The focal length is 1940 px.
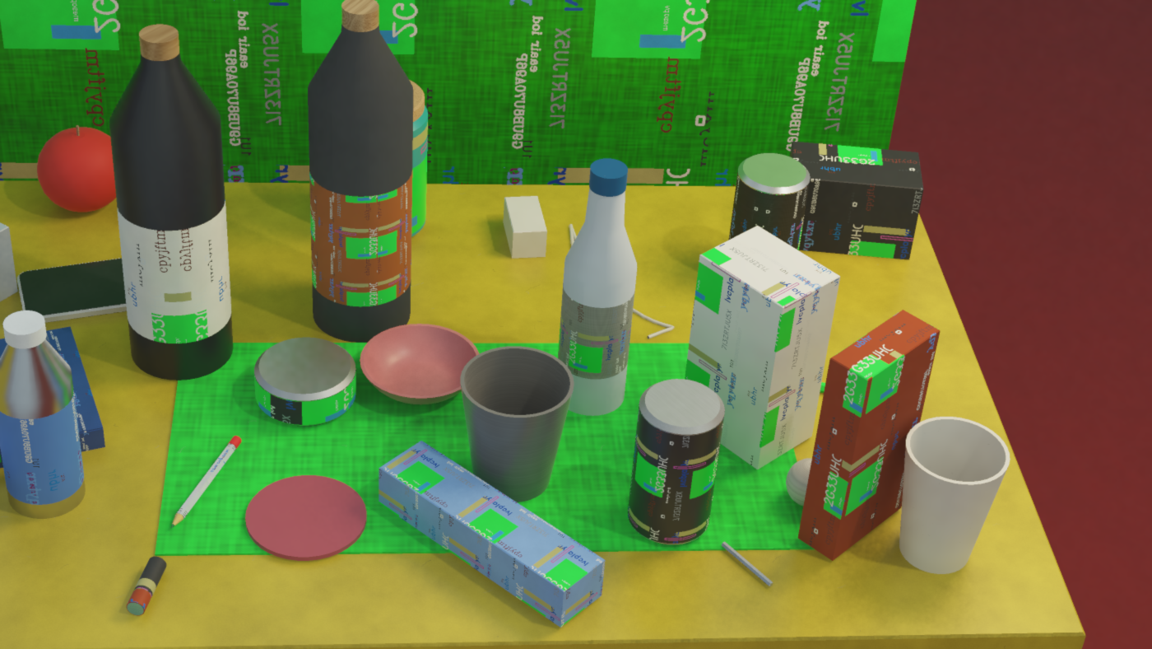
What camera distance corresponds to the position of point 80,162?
1.81 metres

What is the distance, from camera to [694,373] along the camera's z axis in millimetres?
1634

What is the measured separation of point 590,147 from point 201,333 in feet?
1.90

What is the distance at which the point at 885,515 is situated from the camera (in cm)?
157.6

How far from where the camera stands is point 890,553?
1.55 metres

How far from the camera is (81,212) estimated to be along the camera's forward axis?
1.85 meters

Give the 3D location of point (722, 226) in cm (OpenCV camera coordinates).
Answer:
(14.5, -9.7, 191.3)

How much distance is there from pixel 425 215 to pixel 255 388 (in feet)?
1.02

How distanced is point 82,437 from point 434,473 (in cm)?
29.4

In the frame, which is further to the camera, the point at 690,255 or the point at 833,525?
the point at 690,255

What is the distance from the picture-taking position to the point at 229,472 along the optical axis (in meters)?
1.58

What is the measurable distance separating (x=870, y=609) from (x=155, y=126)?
0.67 metres

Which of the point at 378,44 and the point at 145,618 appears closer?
the point at 145,618

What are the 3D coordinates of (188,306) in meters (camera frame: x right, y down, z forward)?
(-0.323, -0.015, 1.623)

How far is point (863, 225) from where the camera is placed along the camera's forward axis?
186.4 cm

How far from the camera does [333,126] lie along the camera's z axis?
5.243 ft

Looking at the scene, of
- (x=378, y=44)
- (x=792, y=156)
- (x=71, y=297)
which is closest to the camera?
(x=378, y=44)

